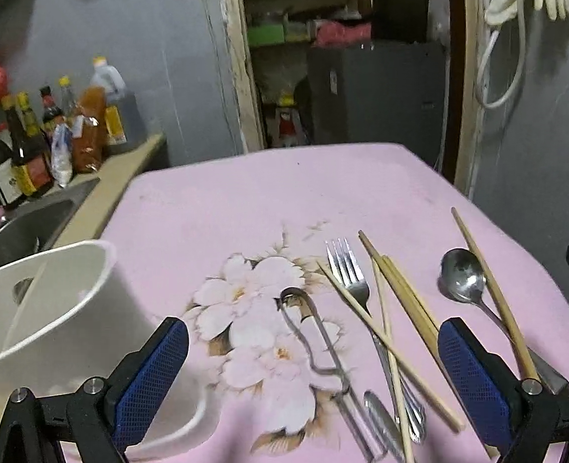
Operator: Is point [365, 168] nearer to the camera than point [463, 57], or the other way round?
Options: point [365, 168] | point [463, 57]
Robot: point [365, 168]
Operator: I need to know: is point [83, 321] nearer the camera than point [404, 38] is?
Options: No | Yes
Robot: Yes
Operator: Distance from camera: which is greater, point [108, 122] or point [400, 35]?
Options: point [108, 122] | point [400, 35]
Robot: point [400, 35]
